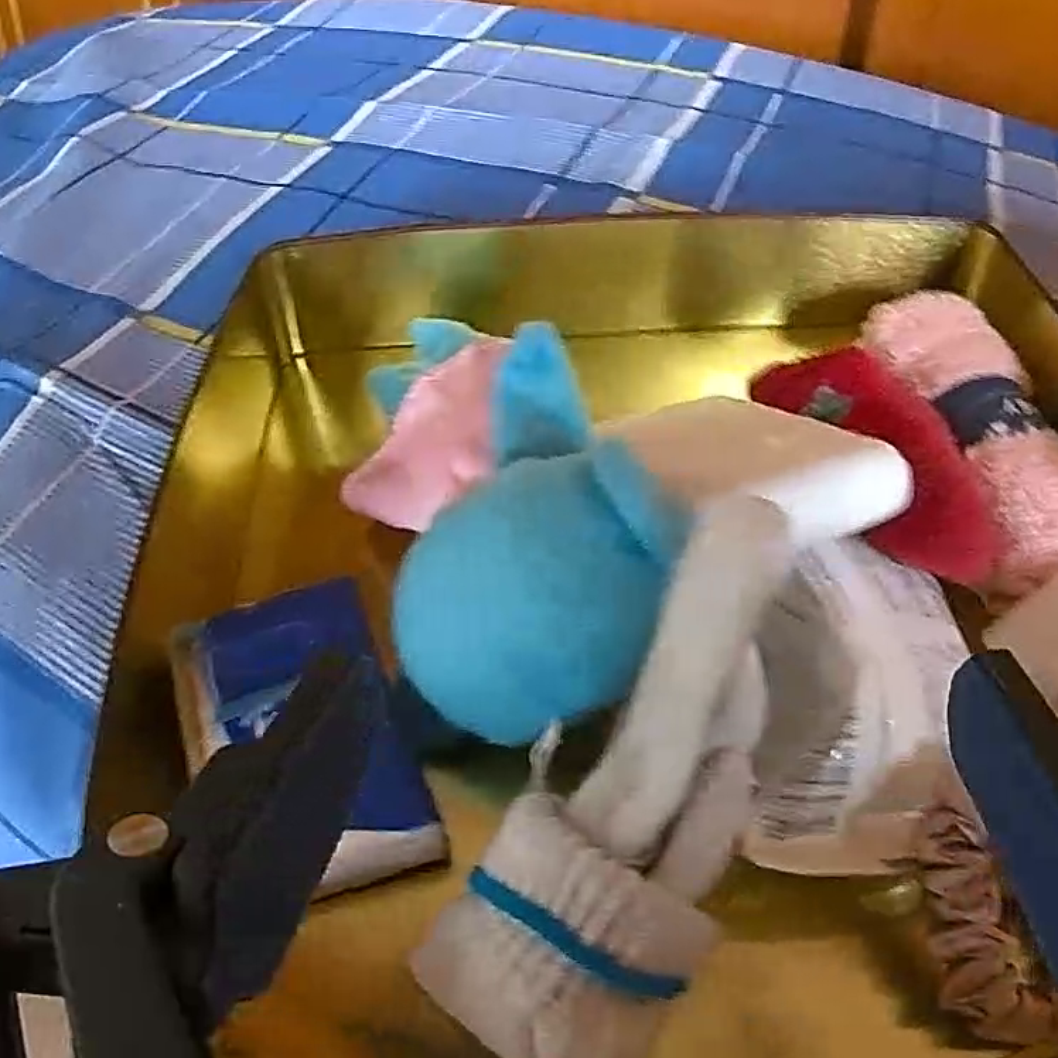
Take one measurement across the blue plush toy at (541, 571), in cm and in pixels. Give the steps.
Actual size ≈ 7.2 cm
Endpoints: (466, 733), (603, 439)
Size in the image = √((603 − 466)² + (733 − 439)²) = 324 px
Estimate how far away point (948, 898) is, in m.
0.160
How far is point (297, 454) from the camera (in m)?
0.282
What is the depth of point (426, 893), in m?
0.184
